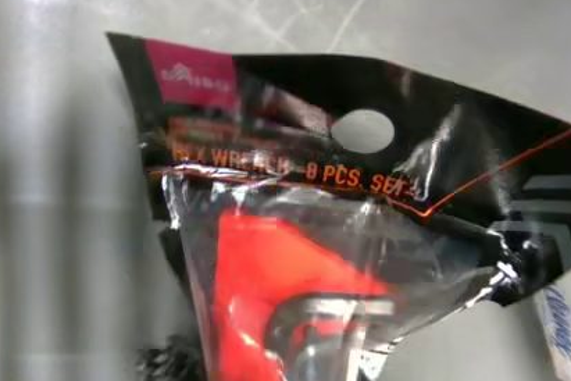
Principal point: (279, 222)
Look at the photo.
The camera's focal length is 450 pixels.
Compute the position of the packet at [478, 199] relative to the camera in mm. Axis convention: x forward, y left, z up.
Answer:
(89, -40, 4)
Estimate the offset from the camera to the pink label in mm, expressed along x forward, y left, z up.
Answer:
(83, 18, 24)
